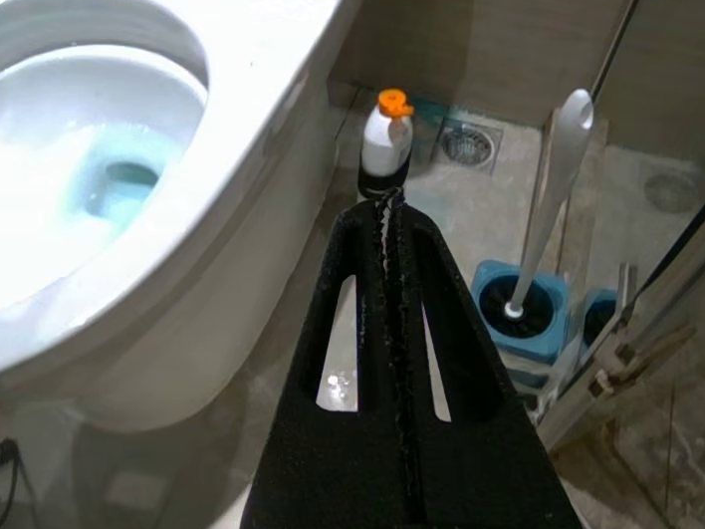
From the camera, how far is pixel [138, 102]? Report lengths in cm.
67.1

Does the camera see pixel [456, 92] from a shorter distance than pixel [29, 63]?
No.

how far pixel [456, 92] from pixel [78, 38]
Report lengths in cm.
63.3

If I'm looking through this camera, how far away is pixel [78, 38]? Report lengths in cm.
63.5

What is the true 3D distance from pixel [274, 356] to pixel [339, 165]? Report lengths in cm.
33.6

